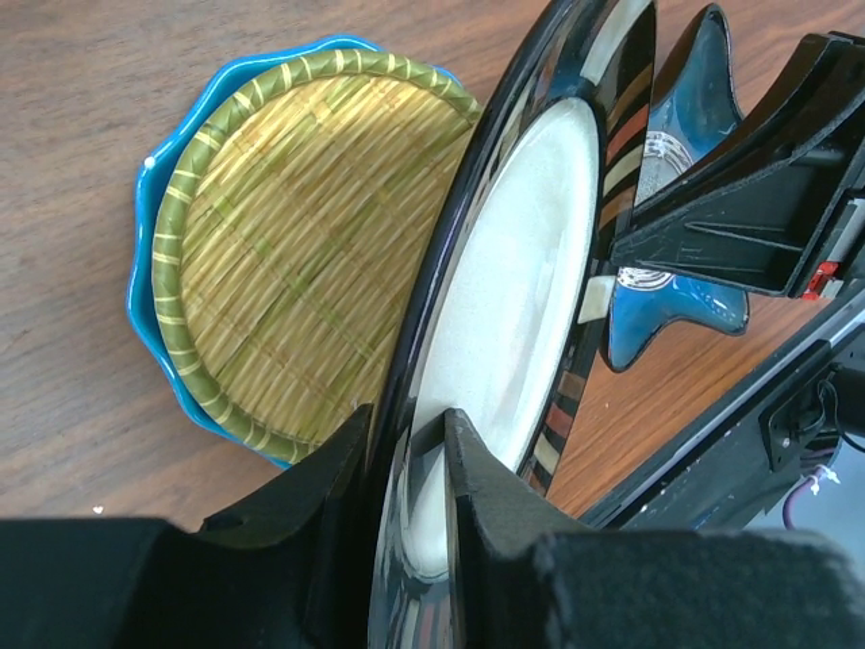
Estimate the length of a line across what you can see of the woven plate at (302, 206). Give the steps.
Actual span ≈ 15.3 cm
Edges: (224, 426), (359, 50)
Apparent span = √((359 − 224)² + (426 − 50)²) = 400 px
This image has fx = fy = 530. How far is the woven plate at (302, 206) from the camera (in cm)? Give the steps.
Distance = focal length × actual span ÷ apparent span = 530 × 15.3 ÷ 400 = 20.3 cm
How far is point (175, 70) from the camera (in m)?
0.211
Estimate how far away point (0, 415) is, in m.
0.204
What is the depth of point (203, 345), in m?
0.196
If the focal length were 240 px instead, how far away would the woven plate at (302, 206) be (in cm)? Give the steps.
Distance = focal length × actual span ÷ apparent span = 240 × 15.3 ÷ 400 = 9.2 cm
